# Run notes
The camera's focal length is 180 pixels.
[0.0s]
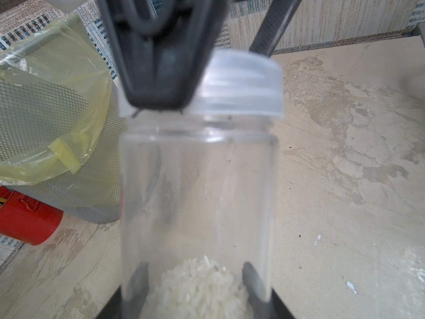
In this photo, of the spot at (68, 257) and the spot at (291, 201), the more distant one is the spot at (68, 257).
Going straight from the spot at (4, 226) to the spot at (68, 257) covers 13.3 cm.
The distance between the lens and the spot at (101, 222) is 34.8 cm.
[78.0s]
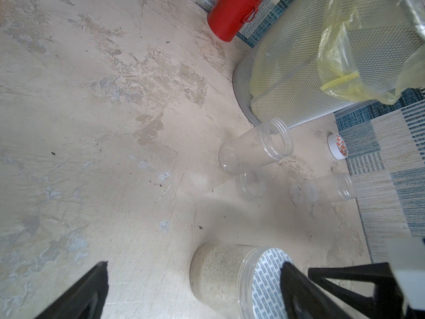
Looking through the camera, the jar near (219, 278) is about 21.7 cm away.
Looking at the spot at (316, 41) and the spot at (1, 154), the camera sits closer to the spot at (1, 154).
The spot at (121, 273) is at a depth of 21.6 cm.
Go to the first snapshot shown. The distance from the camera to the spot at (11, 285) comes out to 33.8 cm.
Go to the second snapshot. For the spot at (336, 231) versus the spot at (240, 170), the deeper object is the spot at (336, 231).
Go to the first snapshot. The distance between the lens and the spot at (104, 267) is 30.4 cm.
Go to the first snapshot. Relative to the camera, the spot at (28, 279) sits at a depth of 33.5 cm.
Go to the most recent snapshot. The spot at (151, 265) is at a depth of 23.8 cm.
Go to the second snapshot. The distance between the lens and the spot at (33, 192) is 18.1 cm.
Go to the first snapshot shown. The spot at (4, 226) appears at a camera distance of 31.4 cm.
